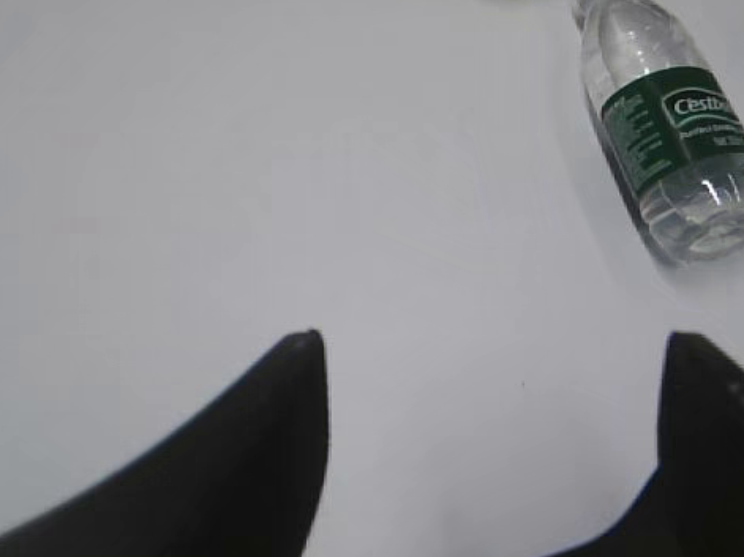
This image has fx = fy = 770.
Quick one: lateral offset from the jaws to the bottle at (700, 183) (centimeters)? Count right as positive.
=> 9.5
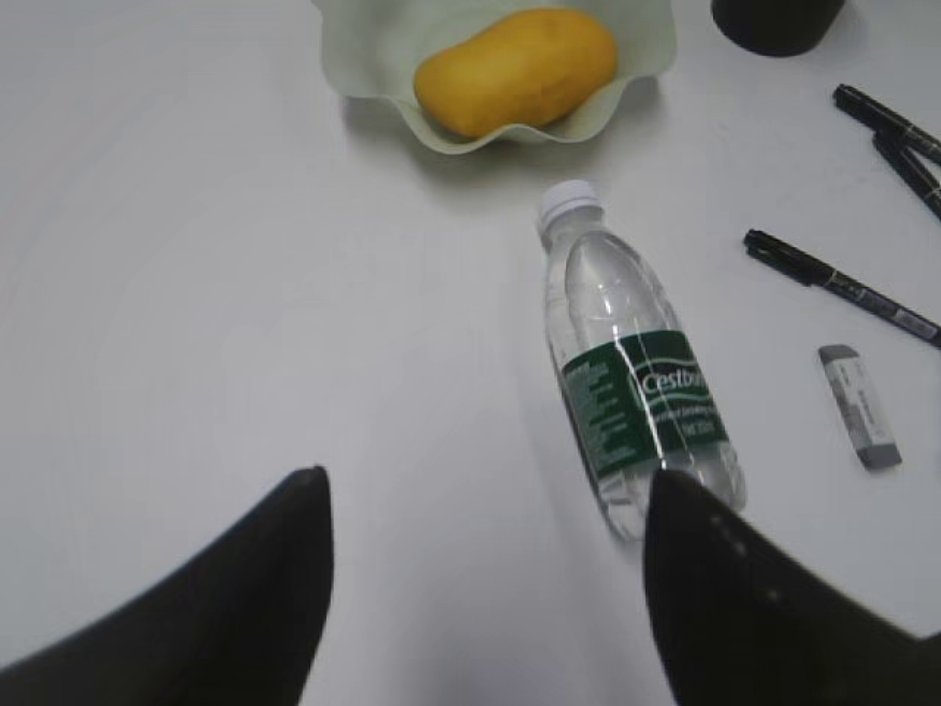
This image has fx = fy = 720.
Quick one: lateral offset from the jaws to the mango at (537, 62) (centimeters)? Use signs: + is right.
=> 3.2
